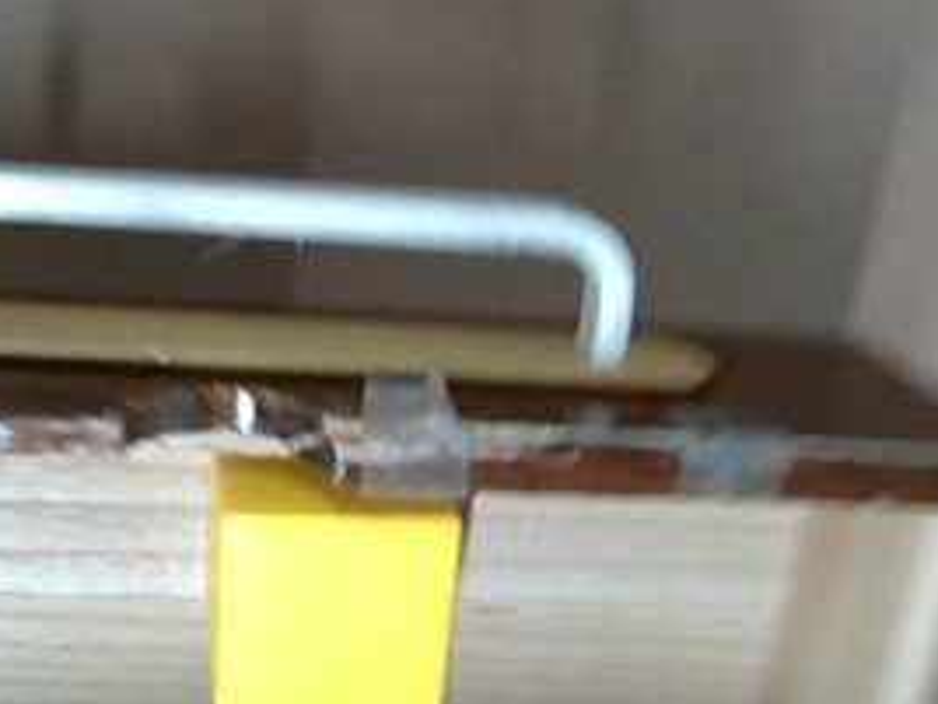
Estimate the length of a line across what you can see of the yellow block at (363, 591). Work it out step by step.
Physical size ≈ 5.2 cm
Opposite edges: (208, 591), (456, 591)
Size in pixels = 456 − 208 = 248 px
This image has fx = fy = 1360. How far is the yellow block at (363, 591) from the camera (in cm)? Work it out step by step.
Distance = focal length × physical size ÷ size in pixels = 1360 × 5.2 ÷ 248 = 28.5 cm
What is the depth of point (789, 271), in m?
0.455
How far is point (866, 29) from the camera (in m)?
0.426
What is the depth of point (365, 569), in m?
0.282
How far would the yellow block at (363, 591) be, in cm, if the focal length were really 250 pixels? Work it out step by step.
Distance = focal length × physical size ÷ size in pixels = 250 × 5.2 ÷ 248 = 5.2 cm
